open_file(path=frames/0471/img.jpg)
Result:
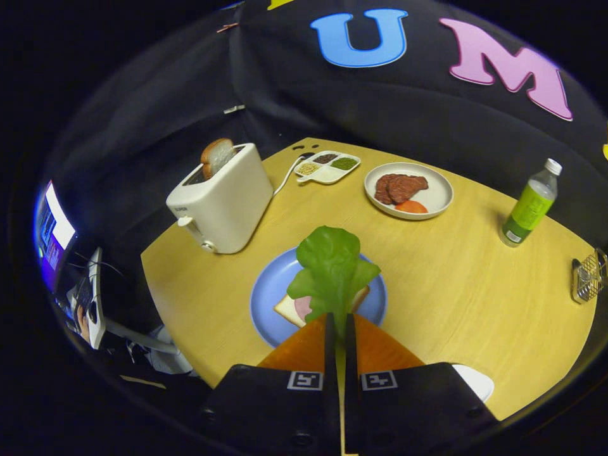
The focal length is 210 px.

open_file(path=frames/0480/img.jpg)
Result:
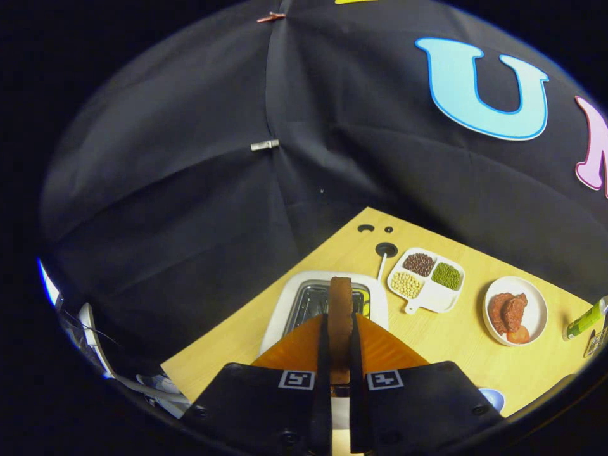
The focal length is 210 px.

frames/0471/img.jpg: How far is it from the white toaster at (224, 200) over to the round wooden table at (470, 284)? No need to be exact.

17 in

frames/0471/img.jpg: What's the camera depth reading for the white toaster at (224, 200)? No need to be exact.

13 in

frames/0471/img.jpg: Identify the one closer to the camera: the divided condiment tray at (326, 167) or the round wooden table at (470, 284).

the round wooden table

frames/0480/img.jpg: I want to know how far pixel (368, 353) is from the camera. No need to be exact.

3 in

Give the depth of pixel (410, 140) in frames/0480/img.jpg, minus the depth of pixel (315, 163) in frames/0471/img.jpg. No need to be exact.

-5 in

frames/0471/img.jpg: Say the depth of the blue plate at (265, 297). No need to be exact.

12 in

